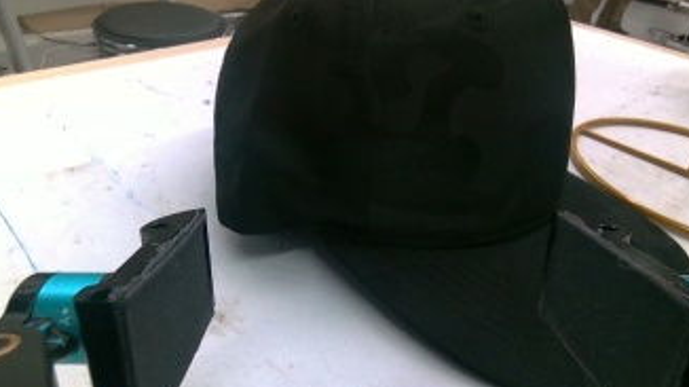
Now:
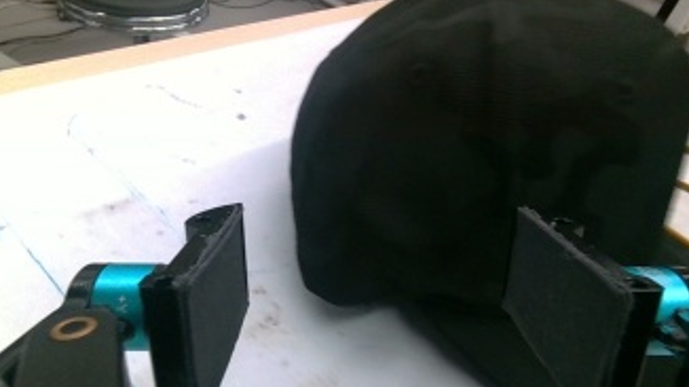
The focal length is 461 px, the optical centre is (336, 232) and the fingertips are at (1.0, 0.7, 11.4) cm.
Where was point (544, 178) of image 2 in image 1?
[401, 97]
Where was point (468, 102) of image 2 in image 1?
[331, 34]
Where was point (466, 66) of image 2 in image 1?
[330, 4]
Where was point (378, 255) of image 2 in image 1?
[273, 185]
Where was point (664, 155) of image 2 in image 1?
[534, 81]
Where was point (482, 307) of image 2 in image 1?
[372, 233]
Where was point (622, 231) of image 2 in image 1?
[497, 159]
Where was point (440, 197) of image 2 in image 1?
[318, 127]
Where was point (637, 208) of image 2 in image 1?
[512, 134]
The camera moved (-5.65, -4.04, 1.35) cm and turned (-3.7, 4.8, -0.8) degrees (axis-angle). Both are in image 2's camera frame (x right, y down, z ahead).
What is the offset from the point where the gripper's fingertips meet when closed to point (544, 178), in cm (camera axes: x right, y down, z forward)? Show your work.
In image 1: (401, 97)
Lens distortion: small
Without the rotation = (401, 97) rotated by (3.7, -4.8, 0.8) degrees = (365, 66)
Disparity in x = 365 − 544 = -179 px
Pixels from centre = 365 − 336 = 29 px
Depth = (focal length × move right − pixels from centre × move ahead) ÷ disparity = (461 × (-5.65) − 29 × 1.35) ÷ (-179) = (-2604.65 − 39.15) ÷ (-179) = -2643.8 ÷ (-179) = 14.8 cm
Right of the camera = (x − centre x) × depth ÷ focal length = (544 − 336) × 14.8 ÷ 461 = 6.7 cm
Down from the camera = (y − centre y) × depth ÷ focal length = (178 − 232) × 14.8 ÷ 461 = -1.7 cm
Offset = (right, down, depth) − fingertips = (6.7, -1.7, 14.8) − (1.0, 0.7, 11.4) = (5.7, -2.4, 3.4) cm
Is that point where the fingertips would close? no
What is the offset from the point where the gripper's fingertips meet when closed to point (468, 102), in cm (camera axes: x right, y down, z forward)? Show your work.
In image 1: (331, 34)
Lens distortion: small
Without the rotation = (331, 34) rotated by (3.7, -4.8, 0.8) degrees = (295, -4)
Disparity in x = 295 − 468 = -173 px
Pixels from centre = 295 − 336 = -41 px
Depth = (focal length × move right − pixels from centre × move ahead) ÷ disparity = (461 × (-5.65) − (-41) × 1.35) ÷ (-173) = (-2604.65 − (-55.35)) ÷ (-173) = -2549.3 ÷ (-173) = 14.7 cm
Right of the camera = (x − centre x) × depth ÷ focal length = (468 − 336) × 14.7 ÷ 461 = 4.2 cm
Down from the camera = (y − centre y) × depth ÷ focal length = (102 − 232) × 14.7 ÷ 461 = -4.1 cm
Offset = (right, down, depth) − fingertips = (4.2, -4.1, 14.7) − (1.0, 0.7, 11.4) = (3.2, -4.8, 3.3) cm
Is that point where the fingertips would close? no
